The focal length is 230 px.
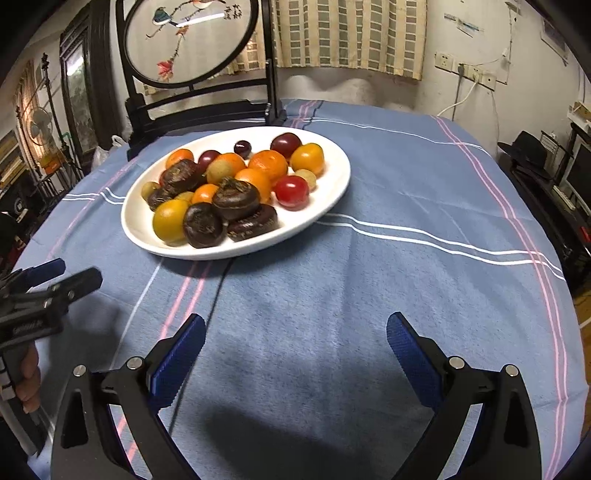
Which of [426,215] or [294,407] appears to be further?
[426,215]

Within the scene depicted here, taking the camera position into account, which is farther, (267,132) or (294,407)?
(267,132)

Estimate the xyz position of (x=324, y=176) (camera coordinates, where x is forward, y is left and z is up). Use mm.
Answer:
(240, -30, 83)

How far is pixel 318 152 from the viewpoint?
22.7 cm

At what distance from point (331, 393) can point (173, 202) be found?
0.184 m

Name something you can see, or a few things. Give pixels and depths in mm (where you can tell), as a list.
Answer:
- fruits (229, 184): 162 mm
- white plate (332, 192)

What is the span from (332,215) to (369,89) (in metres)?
0.955

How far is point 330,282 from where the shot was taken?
0.164 m

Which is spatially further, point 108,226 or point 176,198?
point 108,226

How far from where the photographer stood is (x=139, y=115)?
14.66 inches

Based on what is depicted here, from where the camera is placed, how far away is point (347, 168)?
206 mm

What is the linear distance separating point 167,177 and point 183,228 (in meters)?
0.073

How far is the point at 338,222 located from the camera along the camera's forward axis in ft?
0.679

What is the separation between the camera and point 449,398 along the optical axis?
0.152ft

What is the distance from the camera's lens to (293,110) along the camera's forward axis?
1.470 feet

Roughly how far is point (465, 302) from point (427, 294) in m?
0.037

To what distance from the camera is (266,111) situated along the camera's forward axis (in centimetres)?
33.1

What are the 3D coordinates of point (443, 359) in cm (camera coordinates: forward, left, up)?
(6.6, -5.5, -4.1)
